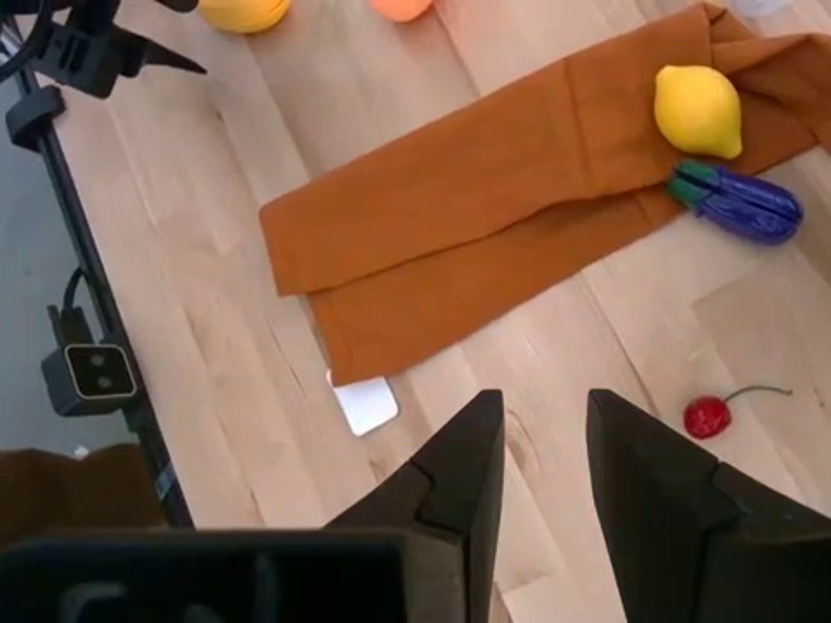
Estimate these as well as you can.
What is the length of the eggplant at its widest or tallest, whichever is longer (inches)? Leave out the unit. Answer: 2.8
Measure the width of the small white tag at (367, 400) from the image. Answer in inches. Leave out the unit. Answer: 1.4
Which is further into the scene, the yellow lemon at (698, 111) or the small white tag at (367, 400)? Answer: small white tag
